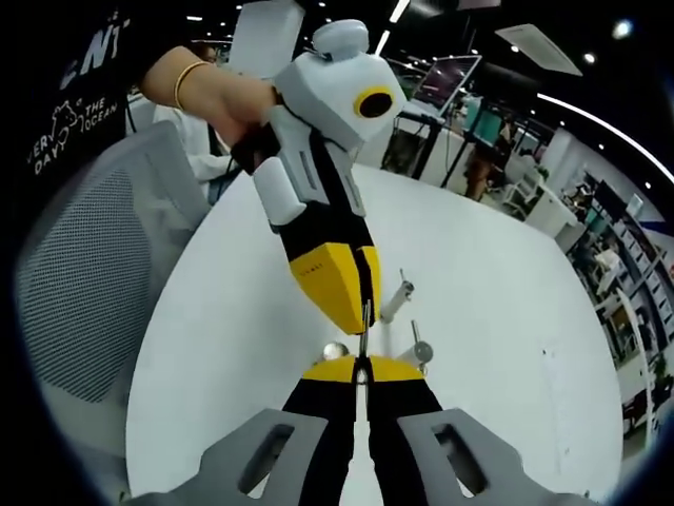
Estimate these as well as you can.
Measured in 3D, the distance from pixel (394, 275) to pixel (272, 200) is 9.0 in.
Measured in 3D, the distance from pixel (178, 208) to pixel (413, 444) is 14.3 in.
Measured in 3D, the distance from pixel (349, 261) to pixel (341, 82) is 3.9 in.
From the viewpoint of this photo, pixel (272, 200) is 3.9 in away.
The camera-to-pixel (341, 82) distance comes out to 3.7 in.
